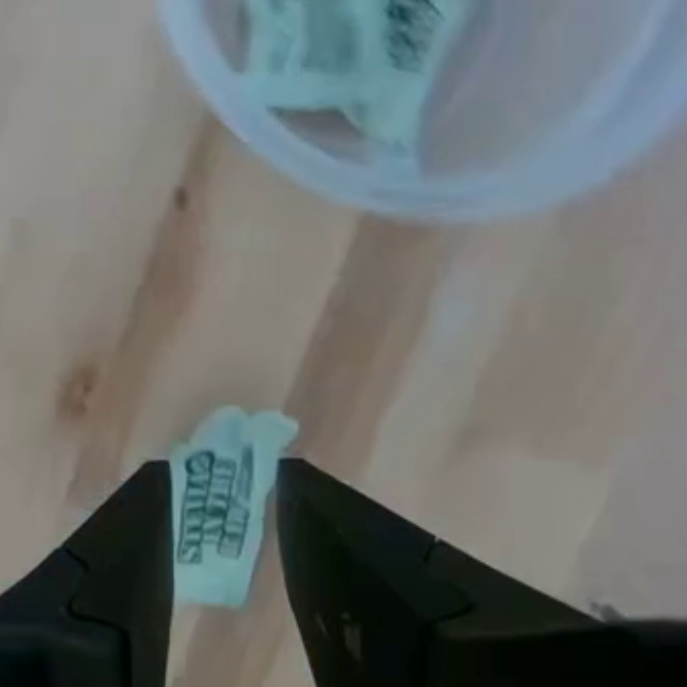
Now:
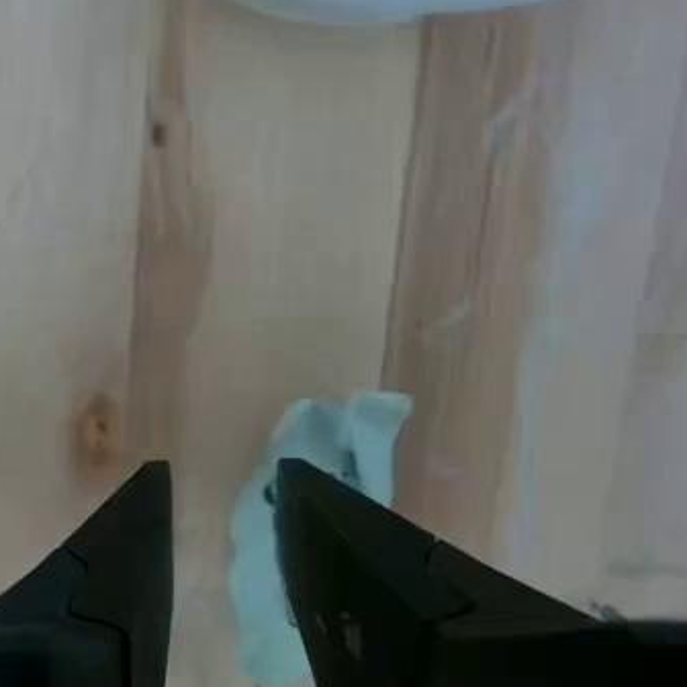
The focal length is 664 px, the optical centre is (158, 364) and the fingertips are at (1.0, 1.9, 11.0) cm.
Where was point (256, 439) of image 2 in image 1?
[187, 424]
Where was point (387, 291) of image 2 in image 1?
[304, 345]
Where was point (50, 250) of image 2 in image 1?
[84, 256]
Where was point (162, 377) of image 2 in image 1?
[136, 366]
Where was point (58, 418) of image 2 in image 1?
[54, 375]
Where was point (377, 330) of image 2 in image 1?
[290, 371]
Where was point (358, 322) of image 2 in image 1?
[280, 362]
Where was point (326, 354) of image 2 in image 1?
[251, 375]
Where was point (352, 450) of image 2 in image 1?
[251, 449]
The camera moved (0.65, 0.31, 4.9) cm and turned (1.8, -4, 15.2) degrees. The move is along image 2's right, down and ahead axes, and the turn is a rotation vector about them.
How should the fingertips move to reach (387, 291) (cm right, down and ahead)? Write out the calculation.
Same point in image 1: (304, 345)
Lens distortion: small
Without the rotation = (304, 345) rotated by (-1.8, 4, -15.2) degrees = (345, 321)
Disparity in x = 345 - 387 = -42 px
Pixels from centre = 345 - 158 = 187 px
Depth = (focal length * move right - pixels from centre * move ahead) / disparity = (664 * 0.65 - 187 * 4.9) / (-42) = (431.6 - 916.3) / (-42) = -484.7 / (-42) = 11.5 cm
Right of the camera = (x - centre x) * depth / focal length = (387 - 158) * 11.5 / 664 = 4.0 cm
Down from the camera = (y - centre y) * depth / focal length = (291 - 364) * 11.5 / 664 = -1.3 cm
Offset = (right, down, depth) - fingertips = (4.0, -1.3, 11.5) - (1.0, 1.9, 11.0) = (3.0, -3.2, 0.5) cm
If I closed now, would that point be between the fingertips? no
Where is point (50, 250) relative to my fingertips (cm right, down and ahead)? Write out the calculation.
Same point in image 1: (84, 256)
Lens distortion: small
Without the rotation = (84, 256) rotated by (-1.8, 4, -15.2) degrees = (108, 295)
Disparity in x = 108 - 50 = 58 px
Pixels from centre = 108 - 158 = -50 px
Depth = (focal length * move right - pixels from centre * move ahead) / disparity = (664 * 0.65 - (-50) * 4.9) / 58 = (431.6 - (-245)) / 58 = 676.6 / 58 = 11.7 cm
Right of the camera = (x - centre x) * depth / focal length = (50 - 158) * 11.7 / 664 = -1.9 cm
Down from the camera = (y - centre y) * depth / focal length = (250 - 364) * 11.7 / 664 = -2.0 cm
Offset = (right, down, depth) - fingertips = (-1.9, -2.0, 11.7) - (1.0, 1.9, 11.0) = (-2.9, -3.9, 0.7) cm
If I closed now, would that point be between the fingertips? no
